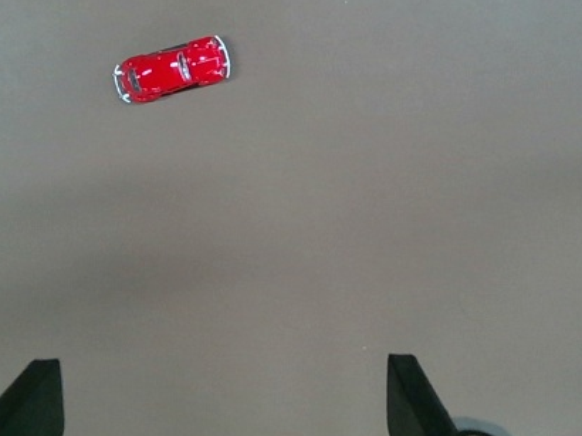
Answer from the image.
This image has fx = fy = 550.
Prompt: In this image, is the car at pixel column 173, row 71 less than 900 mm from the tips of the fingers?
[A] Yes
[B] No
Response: A

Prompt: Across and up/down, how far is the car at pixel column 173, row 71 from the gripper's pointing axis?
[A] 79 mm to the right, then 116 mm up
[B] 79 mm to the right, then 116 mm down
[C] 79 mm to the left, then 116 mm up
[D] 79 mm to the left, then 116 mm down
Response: C

